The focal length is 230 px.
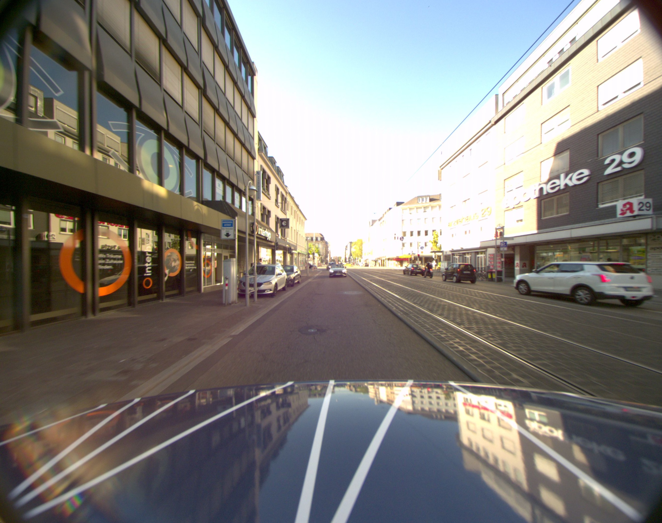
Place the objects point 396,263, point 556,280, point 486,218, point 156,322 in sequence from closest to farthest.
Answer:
point 156,322 → point 556,280 → point 486,218 → point 396,263

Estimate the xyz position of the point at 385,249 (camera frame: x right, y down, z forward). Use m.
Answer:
(17.56, -4.93, 76.33)

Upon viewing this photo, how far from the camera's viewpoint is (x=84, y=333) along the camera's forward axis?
5.40 m

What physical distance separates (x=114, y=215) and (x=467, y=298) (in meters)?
12.5

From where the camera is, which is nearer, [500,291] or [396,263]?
[500,291]

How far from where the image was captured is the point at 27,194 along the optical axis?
436cm

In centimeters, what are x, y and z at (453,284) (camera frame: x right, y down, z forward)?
(920, 152, 1761)

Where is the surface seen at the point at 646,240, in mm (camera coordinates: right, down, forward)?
(16634, -1269, 12327)

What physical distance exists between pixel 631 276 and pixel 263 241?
17.1 m

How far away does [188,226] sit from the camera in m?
8.40

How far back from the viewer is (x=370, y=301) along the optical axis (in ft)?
31.8

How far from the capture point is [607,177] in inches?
551

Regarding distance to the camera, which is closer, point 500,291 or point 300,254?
point 500,291

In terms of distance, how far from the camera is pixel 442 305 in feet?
27.8

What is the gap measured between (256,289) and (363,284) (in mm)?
8560

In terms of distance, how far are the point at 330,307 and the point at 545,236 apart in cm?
1750

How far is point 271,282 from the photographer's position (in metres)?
10.3

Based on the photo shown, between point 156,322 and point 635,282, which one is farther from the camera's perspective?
point 635,282

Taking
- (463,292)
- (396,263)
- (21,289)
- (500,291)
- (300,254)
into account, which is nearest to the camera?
(21,289)

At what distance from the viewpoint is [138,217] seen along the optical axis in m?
6.59

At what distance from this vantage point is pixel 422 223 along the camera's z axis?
197ft

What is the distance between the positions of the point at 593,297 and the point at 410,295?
6.05m

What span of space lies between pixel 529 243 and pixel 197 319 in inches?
877
